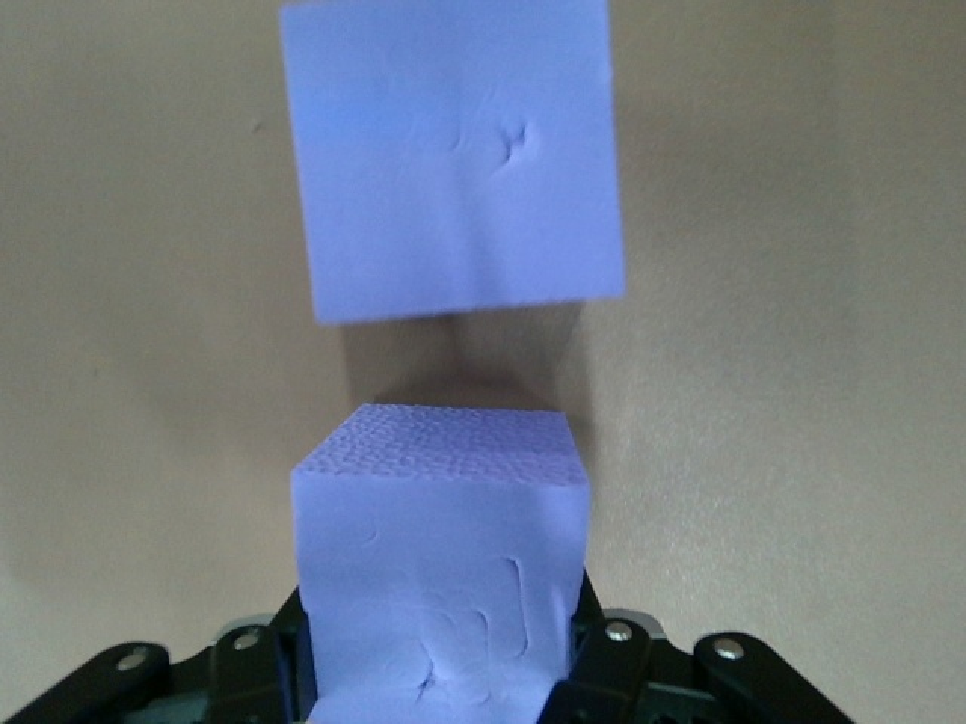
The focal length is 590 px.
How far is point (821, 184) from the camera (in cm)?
16.2
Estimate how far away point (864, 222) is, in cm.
16.3
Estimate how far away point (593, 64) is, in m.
0.103
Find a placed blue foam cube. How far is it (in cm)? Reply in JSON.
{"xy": [441, 516], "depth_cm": 11.1}
